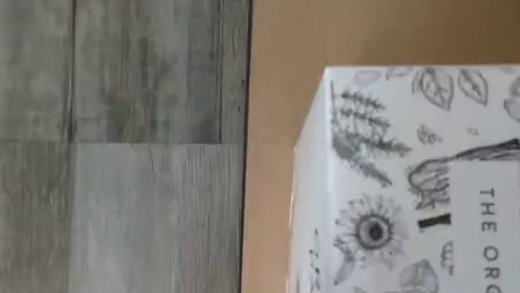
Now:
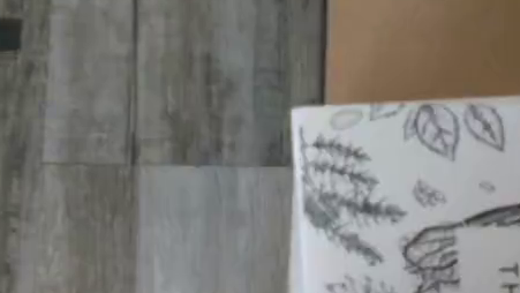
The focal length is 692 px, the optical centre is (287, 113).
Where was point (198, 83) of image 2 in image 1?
[135, 65]
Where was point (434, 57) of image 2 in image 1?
[349, 36]
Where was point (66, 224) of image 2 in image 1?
[3, 198]
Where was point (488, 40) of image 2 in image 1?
[397, 22]
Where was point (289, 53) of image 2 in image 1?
[222, 39]
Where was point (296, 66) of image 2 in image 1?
[228, 51]
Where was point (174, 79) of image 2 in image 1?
[111, 61]
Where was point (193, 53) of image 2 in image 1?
[130, 37]
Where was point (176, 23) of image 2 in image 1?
[114, 9]
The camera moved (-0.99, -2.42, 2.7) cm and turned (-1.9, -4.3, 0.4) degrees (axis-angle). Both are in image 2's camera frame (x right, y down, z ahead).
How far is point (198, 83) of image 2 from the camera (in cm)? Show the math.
Match in image 1: (135, 65)
Lens distortion: small
Corrected for the turn = (135, 65) rotated by (1.9, 4.3, -0.4) degrees = (188, 44)
Disparity in y = 44 - 83 = -39 px
Pixels from centre = 44 - 113 = -69 px
Depth = (focal length × move down - pixels from centre × move ahead) / disparity = (692 × (-2.42) - (-69) × 2.7) / (-39) = (-1674.64 - (-186.3)) / (-39) = -1488.34 / (-39) = 38.2 cm
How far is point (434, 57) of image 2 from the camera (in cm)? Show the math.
Match in image 1: (349, 36)
Lens distortion: small
Corrected for the turn = (349, 36) rotated by (1.9, 4.3, -0.4) degrees = (402, 11)
Disparity in y = 11 - 57 = -46 px
Pixels from centre = 11 - 113 = -102 px
Depth = (focal length × move down - pixels from centre × move ahead) / disparity = (692 × (-2.42) - (-102) × 2.7) / (-46) = (-1674.64 - (-275.4)) / (-46) = -1399.24 / (-46) = 30.4 cm
